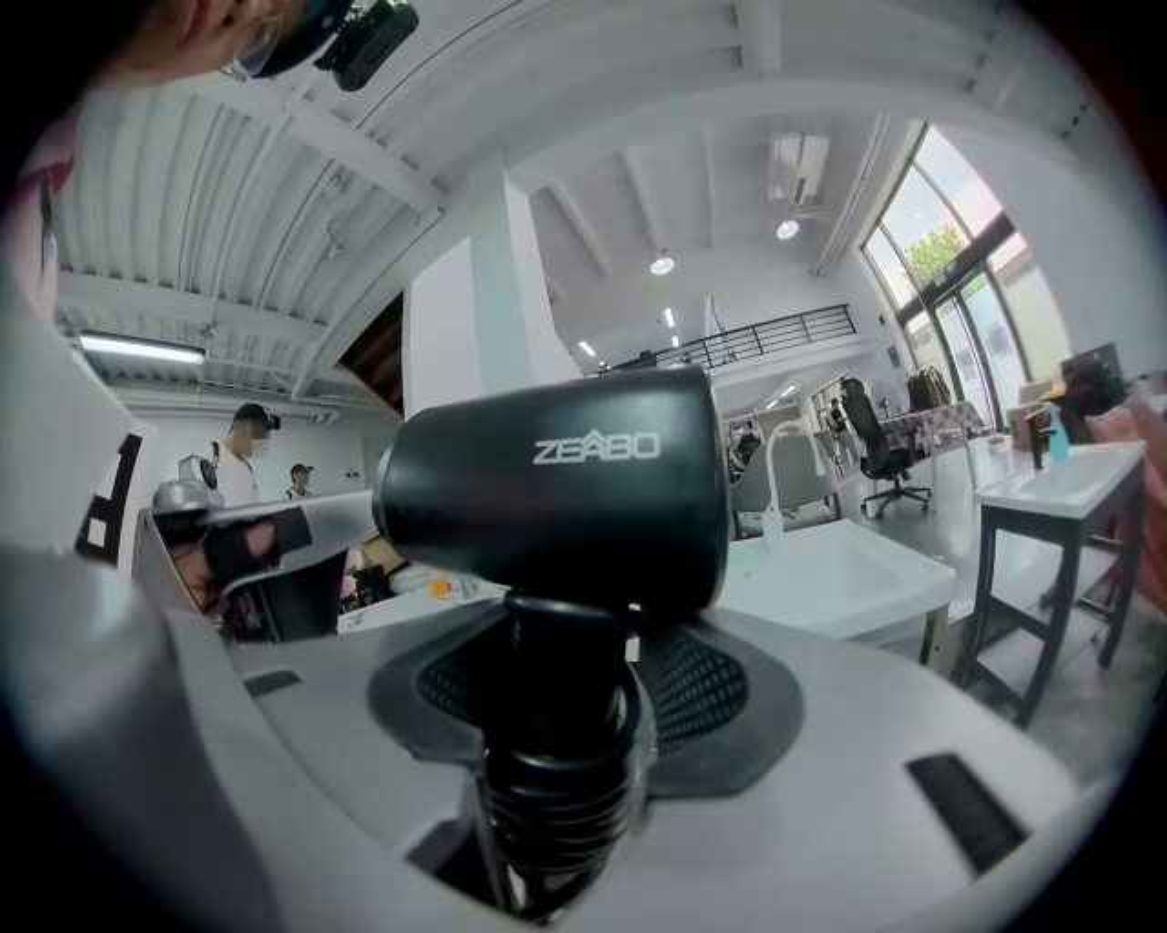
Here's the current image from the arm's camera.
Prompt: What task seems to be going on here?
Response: A gripper seems to be handling or about to handle a black appliance near a sink.

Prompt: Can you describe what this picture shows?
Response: A fisheye view of a bright, high-ceilinged indoor space with a black appliance up close, a white sink with a curved faucet, chairs, tables and a couple of people in caps in the background.

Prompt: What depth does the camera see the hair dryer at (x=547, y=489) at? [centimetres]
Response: The hair dryer at (x=547, y=489) is at a depth of 8.2 centimeters.

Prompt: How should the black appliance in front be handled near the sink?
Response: Grip it firmly and keep it dry.

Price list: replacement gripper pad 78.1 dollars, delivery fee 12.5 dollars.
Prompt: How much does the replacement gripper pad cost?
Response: The replacement gripper pad costs 78.1 dollars.

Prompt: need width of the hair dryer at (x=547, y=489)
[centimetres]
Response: For the hair dryer at (x=547, y=489), the width is 7.4 centimeters.

